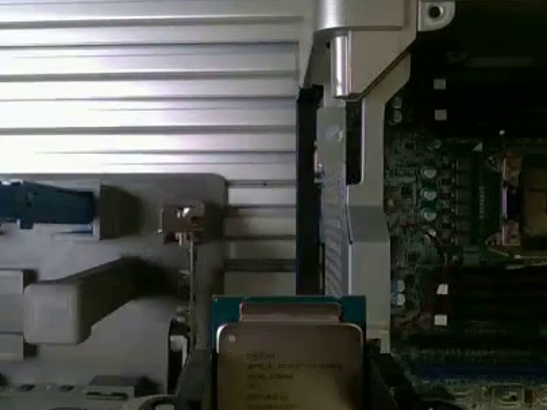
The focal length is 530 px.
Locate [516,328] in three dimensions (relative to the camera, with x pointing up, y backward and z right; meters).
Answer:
(-0.086, -0.371, 0.168)

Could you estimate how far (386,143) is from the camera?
373mm

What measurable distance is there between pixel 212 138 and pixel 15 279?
0.576 feet

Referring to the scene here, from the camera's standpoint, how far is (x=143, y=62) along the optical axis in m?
0.391

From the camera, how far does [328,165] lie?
301 millimetres

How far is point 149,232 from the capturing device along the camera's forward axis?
1.250 feet

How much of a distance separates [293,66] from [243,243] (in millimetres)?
134

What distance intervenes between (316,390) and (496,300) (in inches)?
10.56

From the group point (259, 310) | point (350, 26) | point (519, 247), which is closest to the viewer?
point (259, 310)

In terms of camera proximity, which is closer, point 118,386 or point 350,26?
point 350,26

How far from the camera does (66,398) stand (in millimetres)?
365

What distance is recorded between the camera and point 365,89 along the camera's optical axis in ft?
0.740

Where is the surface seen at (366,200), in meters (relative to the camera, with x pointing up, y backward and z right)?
(0.002, -0.235, 0.041)

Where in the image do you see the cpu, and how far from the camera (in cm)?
[288,382], 14.2 cm

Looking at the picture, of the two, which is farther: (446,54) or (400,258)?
(400,258)

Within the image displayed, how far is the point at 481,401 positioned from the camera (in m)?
0.372

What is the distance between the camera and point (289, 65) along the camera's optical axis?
1.279 ft

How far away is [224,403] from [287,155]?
0.868 feet
